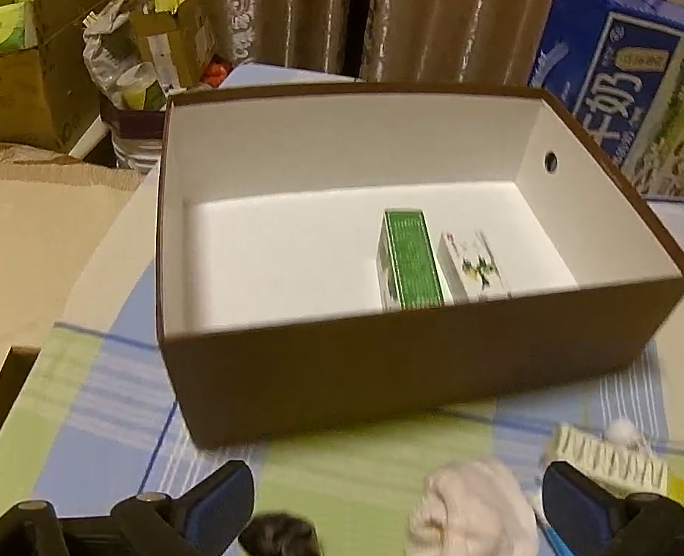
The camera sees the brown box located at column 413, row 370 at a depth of 12.4 inches.
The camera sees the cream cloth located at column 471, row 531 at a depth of 10.0 inches.
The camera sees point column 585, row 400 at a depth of 14.9 inches.
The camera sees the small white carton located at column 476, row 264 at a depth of 16.8 inches.
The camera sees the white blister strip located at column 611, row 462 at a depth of 11.9 inches.
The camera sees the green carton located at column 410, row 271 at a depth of 14.8 inches.
